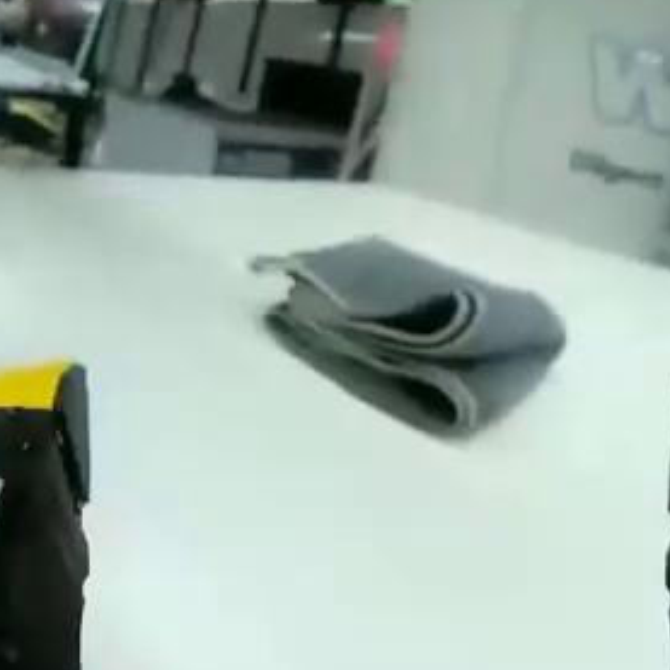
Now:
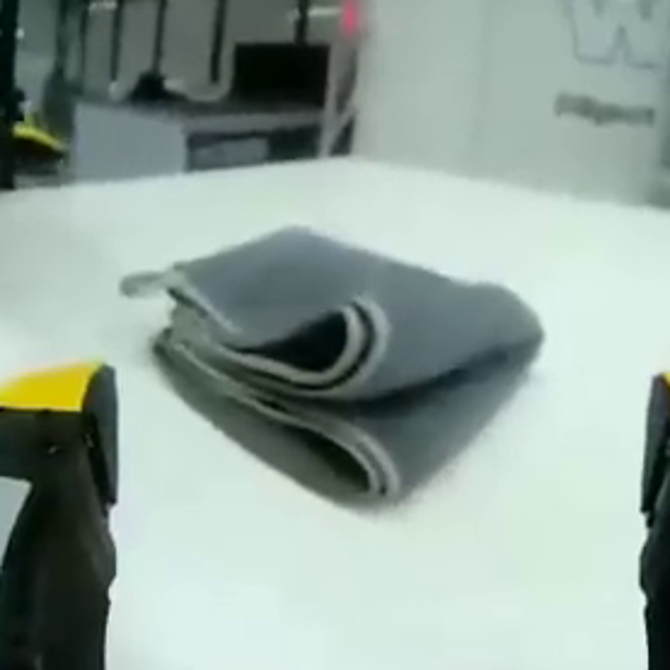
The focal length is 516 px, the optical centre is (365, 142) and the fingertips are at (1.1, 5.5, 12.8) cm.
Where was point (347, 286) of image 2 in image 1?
[442, 280]
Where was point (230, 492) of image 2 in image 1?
[336, 427]
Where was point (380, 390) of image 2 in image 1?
[472, 352]
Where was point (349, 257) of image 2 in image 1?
[428, 263]
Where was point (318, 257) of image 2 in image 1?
[406, 259]
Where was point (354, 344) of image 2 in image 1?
[460, 317]
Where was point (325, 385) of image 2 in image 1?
[430, 345]
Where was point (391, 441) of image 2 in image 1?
[474, 390]
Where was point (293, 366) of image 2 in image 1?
[403, 331]
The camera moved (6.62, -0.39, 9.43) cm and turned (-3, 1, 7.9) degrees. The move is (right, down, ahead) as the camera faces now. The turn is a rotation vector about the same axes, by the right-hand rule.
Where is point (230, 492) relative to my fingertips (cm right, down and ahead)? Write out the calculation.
In image 1: (336, 427)
Lens distortion: too large to triangulate
Depth by eye ≈ 18.2 cm
Right of the camera ≈ -5.9 cm
Down from the camera ≈ 15.3 cm
Offset = (right, down, depth) - fingertips = (-5.9, 15.3, 18.2) - (1.1, 5.5, 12.8) = (-7.0, 9.8, 5.4) cm
Between the fingers? no
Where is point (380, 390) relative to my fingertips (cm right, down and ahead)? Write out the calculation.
In image 1: (472, 352)
Lens distortion: too large to triangulate
Depth by eye ≈ 20.7 cm
Right of the camera ≈ 0.7 cm
Down from the camera ≈ 10.9 cm
Offset = (right, down, depth) - fingertips = (0.7, 10.9, 20.7) - (1.1, 5.5, 12.8) = (-0.4, 5.4, 7.9) cm
Between the fingers? no
